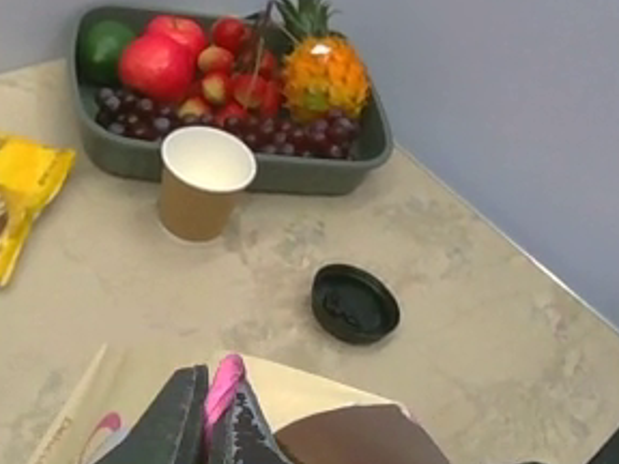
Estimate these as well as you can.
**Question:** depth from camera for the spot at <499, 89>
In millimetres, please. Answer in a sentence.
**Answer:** The range from the camera to the spot at <499, 89> is 985 millimetres.

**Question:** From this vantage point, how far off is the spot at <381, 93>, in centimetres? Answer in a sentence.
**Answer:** In this image, the depth of the spot at <381, 93> is roughly 110.5 centimetres.

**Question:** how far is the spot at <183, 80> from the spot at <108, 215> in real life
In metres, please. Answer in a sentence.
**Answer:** Going straight from the spot at <108, 215> to the spot at <183, 80> covers 0.182 metres.

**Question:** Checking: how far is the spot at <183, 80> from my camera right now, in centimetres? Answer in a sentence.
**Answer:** Seen from the camera, the spot at <183, 80> lies at a depth of 89.9 centimetres.

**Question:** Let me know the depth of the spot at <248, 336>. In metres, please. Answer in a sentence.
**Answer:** The spot at <248, 336> has a depth from the camera of 0.762 metres.

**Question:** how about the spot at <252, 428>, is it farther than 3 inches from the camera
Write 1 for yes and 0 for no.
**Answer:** 1

